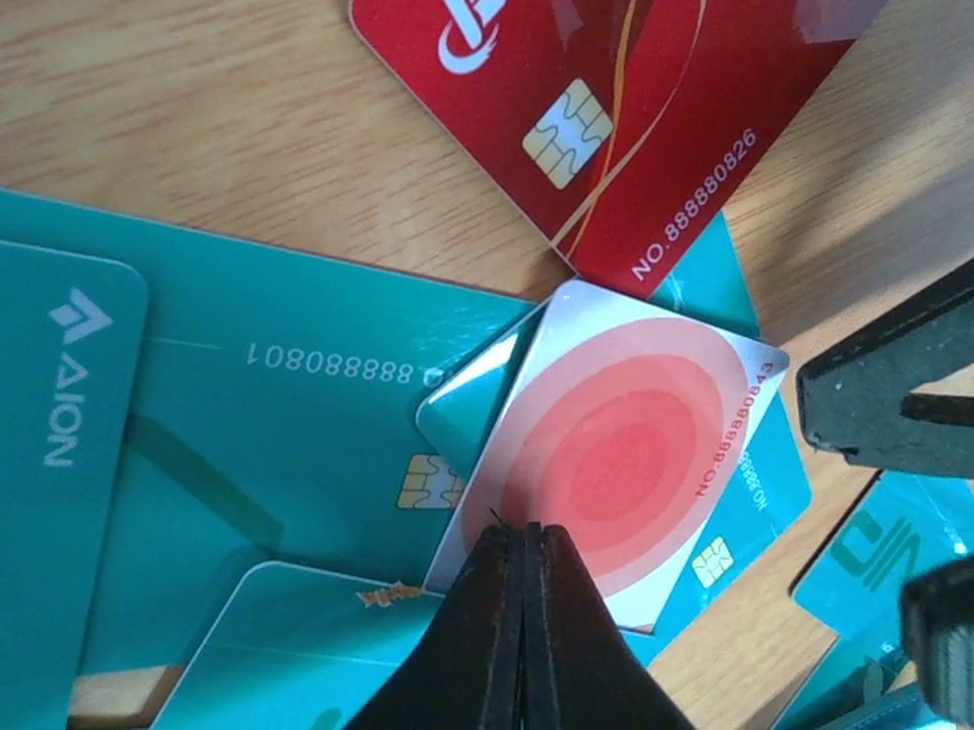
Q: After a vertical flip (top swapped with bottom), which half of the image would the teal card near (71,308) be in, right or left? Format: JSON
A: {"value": "left"}
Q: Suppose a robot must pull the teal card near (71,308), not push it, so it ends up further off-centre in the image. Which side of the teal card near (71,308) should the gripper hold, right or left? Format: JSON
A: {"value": "left"}
